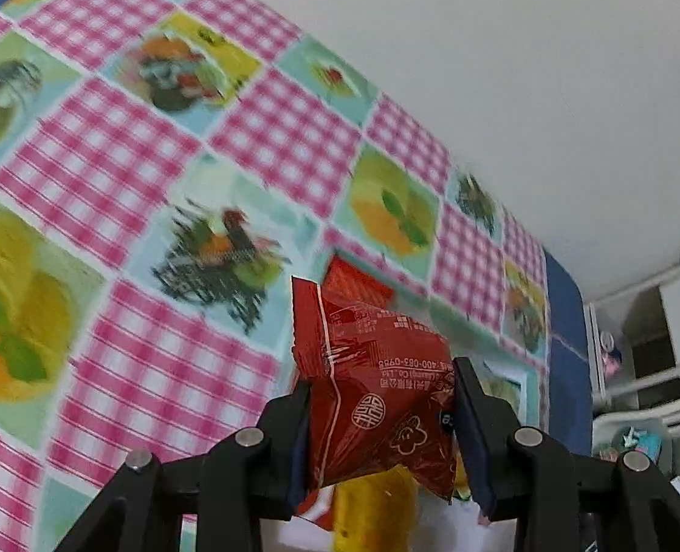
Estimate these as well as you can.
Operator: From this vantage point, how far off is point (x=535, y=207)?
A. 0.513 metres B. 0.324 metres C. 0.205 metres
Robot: A
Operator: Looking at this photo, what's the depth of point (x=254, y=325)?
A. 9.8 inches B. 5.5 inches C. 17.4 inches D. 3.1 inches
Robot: A
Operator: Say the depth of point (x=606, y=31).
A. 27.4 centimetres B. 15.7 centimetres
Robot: A
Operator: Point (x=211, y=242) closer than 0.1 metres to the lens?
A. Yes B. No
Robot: B
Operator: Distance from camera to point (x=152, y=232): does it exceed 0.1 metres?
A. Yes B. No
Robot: A
